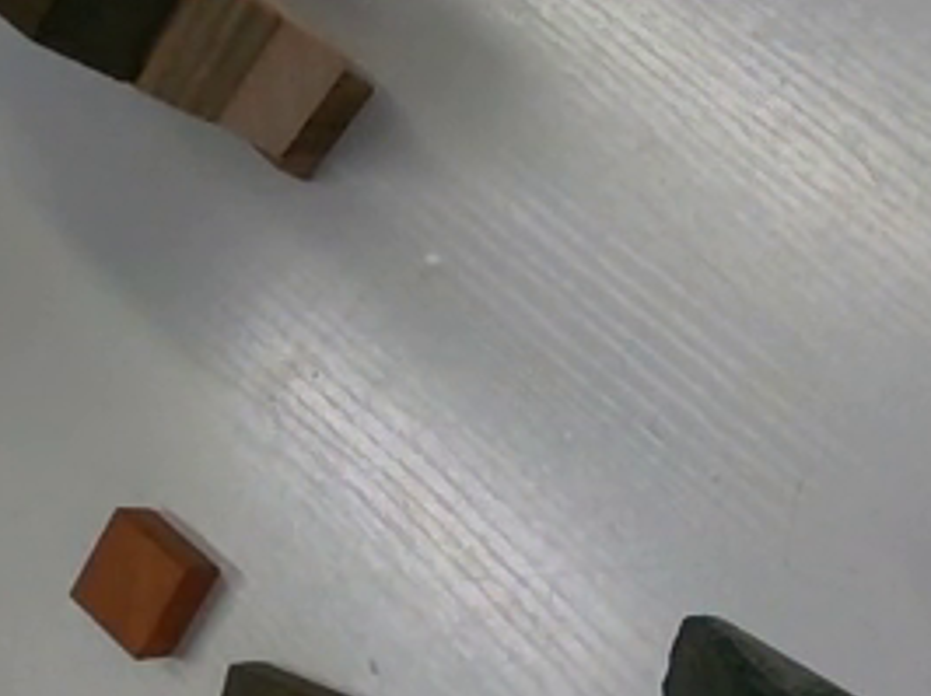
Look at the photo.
**Is the reddish-brown wooden cube near (145, 582) skinnier than 74 mm?
A) Yes
B) No**
A

**To sit in the horizontal centre of the image, should the reddish-brown wooden cube near (145, 582) move right or left?
A) left
B) right**
B

